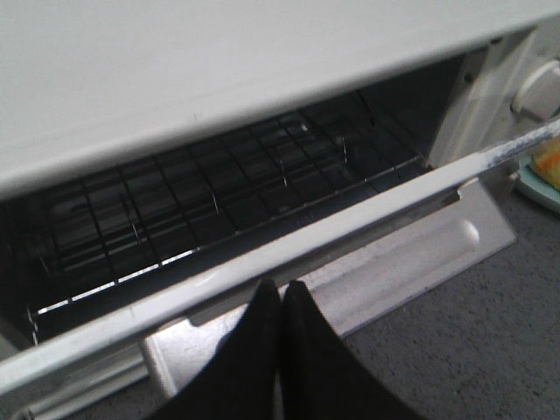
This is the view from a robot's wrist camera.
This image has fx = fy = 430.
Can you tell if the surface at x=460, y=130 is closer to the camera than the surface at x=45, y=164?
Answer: no
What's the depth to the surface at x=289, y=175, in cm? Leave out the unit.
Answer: 36.3
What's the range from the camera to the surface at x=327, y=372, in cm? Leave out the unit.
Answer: 7.2
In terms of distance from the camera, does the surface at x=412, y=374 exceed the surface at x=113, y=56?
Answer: yes
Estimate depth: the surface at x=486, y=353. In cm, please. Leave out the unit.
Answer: 28.5
